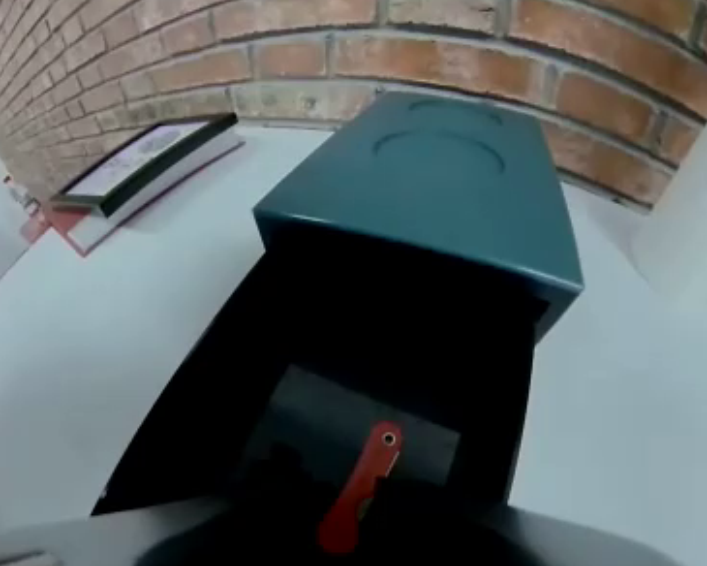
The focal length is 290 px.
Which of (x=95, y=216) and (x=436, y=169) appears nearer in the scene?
(x=436, y=169)

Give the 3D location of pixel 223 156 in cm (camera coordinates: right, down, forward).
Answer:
(-16.9, -17.3, 36.4)

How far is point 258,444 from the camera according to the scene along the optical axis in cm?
12.9

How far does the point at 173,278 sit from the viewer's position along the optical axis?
209 mm

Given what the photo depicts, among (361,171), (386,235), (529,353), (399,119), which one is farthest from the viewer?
(399,119)

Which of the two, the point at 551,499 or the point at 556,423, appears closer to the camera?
the point at 551,499

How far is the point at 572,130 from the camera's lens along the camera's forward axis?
0.259m

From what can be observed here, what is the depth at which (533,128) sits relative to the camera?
0.702 ft

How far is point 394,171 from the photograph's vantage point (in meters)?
0.156

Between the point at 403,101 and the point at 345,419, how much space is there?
0.264 metres

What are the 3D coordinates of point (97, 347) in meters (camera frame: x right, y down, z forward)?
(-0.186, 0.040, 0.166)

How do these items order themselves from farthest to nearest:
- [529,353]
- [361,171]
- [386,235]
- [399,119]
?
[399,119], [361,171], [386,235], [529,353]

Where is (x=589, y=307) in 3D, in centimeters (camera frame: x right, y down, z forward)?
(17.1, 1.1, 17.9)

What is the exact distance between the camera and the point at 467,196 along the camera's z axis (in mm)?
138

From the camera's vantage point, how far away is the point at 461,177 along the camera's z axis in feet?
0.498

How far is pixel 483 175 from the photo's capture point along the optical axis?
154 mm

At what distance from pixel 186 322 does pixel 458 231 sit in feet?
0.567

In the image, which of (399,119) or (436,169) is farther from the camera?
(399,119)

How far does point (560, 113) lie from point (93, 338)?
1.538ft

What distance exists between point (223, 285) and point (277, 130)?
310 mm

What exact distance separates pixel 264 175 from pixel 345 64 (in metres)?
0.168

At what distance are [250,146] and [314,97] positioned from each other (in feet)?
0.348

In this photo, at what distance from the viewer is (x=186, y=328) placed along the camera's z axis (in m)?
0.176
